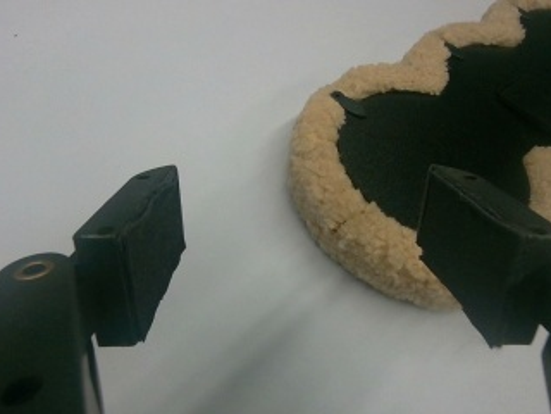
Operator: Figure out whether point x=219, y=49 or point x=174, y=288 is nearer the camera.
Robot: Point x=174, y=288.
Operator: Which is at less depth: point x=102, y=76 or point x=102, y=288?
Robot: Point x=102, y=288.
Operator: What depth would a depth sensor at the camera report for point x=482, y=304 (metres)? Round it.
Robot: ~0.08 m.
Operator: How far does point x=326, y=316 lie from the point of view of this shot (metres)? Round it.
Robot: ~0.15 m.
